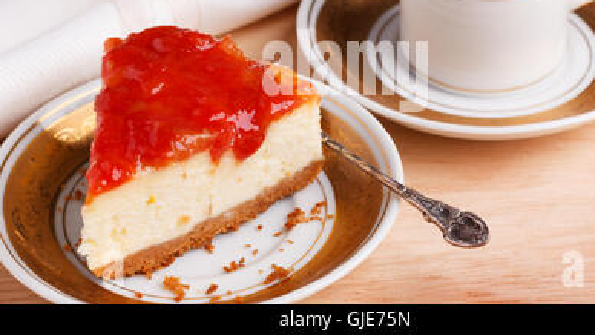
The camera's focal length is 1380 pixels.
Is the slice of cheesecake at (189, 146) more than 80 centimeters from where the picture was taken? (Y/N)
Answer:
N
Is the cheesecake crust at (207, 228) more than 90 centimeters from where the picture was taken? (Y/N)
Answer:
N
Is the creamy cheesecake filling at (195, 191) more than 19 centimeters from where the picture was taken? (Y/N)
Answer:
Y
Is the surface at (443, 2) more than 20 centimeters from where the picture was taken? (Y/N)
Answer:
Y
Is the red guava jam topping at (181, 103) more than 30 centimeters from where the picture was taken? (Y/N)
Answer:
Y
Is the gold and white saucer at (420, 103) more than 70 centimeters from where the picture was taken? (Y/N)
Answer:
N
